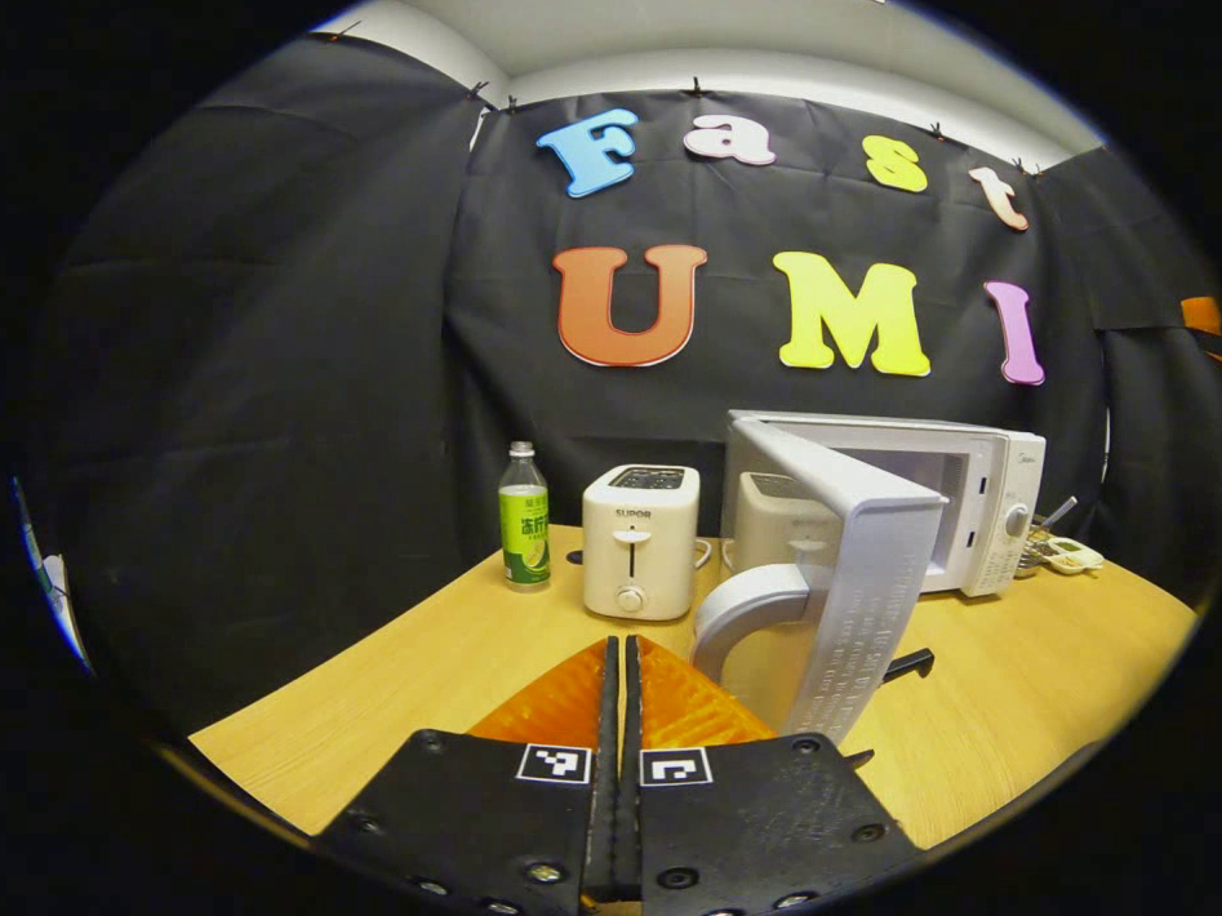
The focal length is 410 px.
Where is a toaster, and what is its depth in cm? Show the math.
Location: (643, 494)
Edges: (583, 542), (696, 542)
Apparent span = 696 - 583 = 113 px
Real span ~ 11.8 cm
Distance = focal length * real span / apparent span = 410 * 11.8 / 113 = 42.8 cm
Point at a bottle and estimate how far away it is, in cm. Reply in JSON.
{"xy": [523, 492], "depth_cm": 45.9}
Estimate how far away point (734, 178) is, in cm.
73.2
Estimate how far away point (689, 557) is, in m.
0.432
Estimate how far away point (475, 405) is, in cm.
80.2
